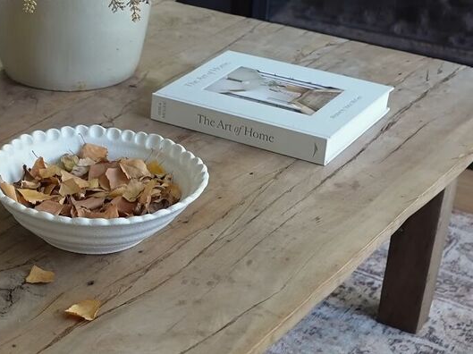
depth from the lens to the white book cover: 1.84 metres
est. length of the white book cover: 0.30 metres
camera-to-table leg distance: 2.06 metres
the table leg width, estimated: 0.08 metres
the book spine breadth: 0.03 metres
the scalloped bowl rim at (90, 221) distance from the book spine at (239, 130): 0.37 metres
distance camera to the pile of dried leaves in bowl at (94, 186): 1.61 metres
